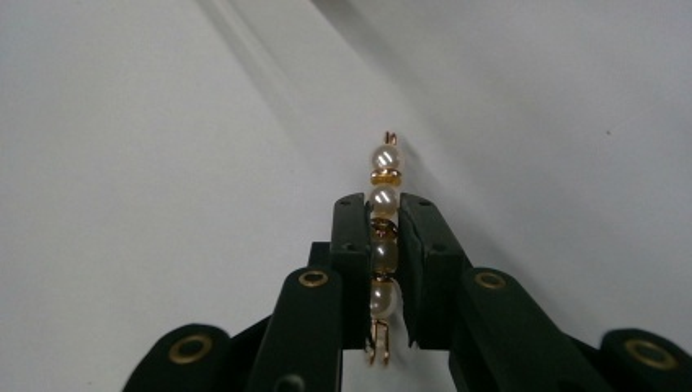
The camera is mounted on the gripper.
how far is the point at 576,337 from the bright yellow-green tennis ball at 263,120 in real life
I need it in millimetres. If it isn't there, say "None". None
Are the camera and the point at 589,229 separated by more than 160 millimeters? No.
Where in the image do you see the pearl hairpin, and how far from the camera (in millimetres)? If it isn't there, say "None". 384,237, 92 millimeters
